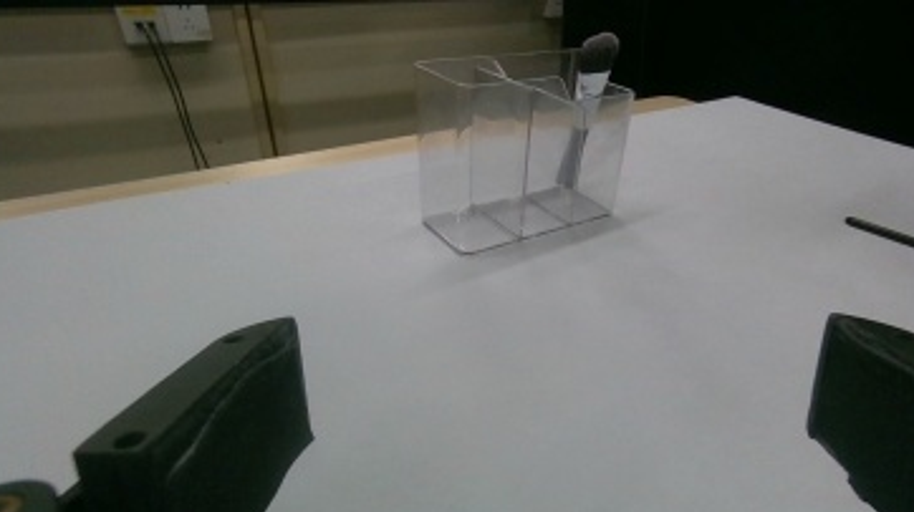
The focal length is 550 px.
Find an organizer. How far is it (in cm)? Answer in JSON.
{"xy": [518, 145], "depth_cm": 31.0}
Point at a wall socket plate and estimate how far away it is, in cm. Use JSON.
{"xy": [193, 29], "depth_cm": 120.2}
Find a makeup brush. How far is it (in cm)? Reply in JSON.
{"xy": [597, 54], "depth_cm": 29.7}
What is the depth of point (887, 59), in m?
0.93
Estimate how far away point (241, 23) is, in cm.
126.4
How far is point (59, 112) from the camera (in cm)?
112.7
